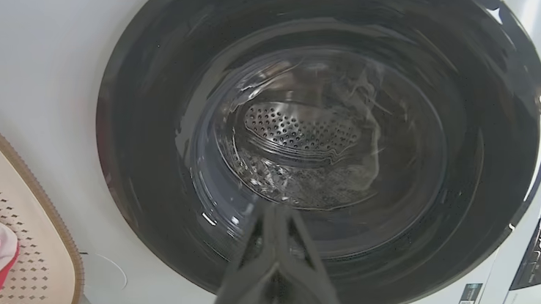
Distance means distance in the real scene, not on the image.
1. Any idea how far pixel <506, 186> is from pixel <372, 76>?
19 centimeters
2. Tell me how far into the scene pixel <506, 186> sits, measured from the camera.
38 centimeters
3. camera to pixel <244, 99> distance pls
43 centimeters
